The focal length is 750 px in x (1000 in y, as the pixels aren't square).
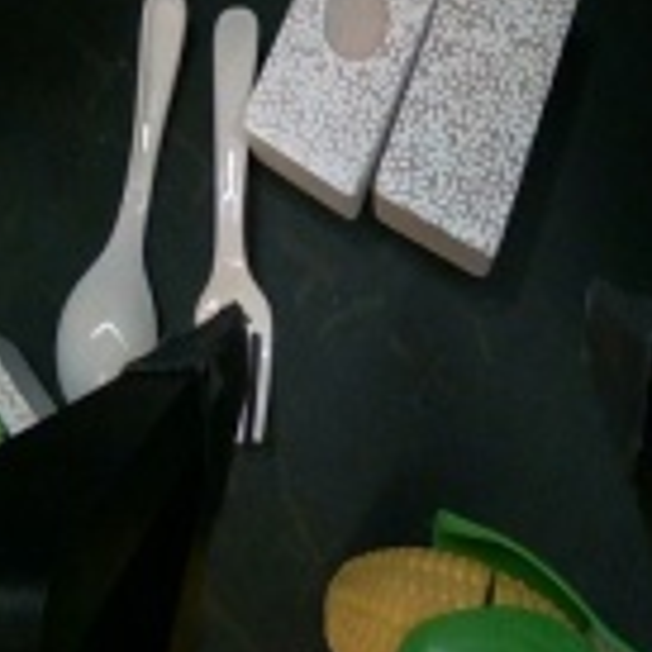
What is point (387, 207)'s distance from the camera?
205 mm

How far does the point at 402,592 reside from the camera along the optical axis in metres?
0.181

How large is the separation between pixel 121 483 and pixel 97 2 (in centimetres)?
17.9

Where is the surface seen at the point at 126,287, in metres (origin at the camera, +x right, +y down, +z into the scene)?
(-0.058, -0.009, 0.221)

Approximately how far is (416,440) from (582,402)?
4.8cm

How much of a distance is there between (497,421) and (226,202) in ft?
0.301

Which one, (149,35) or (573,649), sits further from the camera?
(149,35)

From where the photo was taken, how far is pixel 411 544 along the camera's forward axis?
21.0 cm

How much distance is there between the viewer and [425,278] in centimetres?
21.8

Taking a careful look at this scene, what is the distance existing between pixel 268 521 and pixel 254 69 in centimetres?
9.9

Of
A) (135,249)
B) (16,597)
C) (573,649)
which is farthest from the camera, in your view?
(135,249)

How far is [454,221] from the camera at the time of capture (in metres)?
0.196

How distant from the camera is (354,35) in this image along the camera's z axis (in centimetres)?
20.6

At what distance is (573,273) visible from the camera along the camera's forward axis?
0.705 feet

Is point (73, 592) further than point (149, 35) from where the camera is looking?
No

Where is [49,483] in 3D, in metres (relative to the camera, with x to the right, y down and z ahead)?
(-0.032, 0.013, 0.089)

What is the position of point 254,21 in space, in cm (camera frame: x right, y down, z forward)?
(-2.2, -7.0, 22.6)

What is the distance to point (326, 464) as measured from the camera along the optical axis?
8.44 inches

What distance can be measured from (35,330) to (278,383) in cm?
7.3

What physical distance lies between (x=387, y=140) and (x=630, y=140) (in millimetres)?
75

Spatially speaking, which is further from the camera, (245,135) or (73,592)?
(245,135)

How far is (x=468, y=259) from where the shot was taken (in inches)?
8.07

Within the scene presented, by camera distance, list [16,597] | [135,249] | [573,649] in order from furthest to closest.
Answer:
1. [135,249]
2. [573,649]
3. [16,597]
